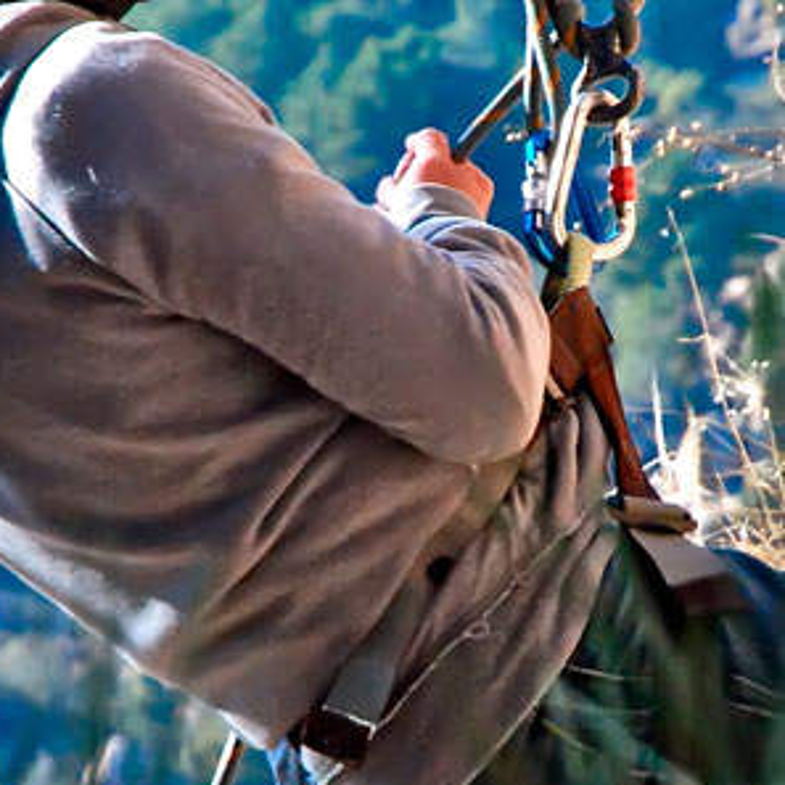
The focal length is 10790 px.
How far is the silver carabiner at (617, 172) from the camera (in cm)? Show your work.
Opposite edges: (593, 88), (593, 262)
True size ~ 11.4 cm
Apparent size = 262 - 88 = 174 px
Distance = focal length * true size / apparent size = 10790 * 11.4 / 174 = 706.9 cm
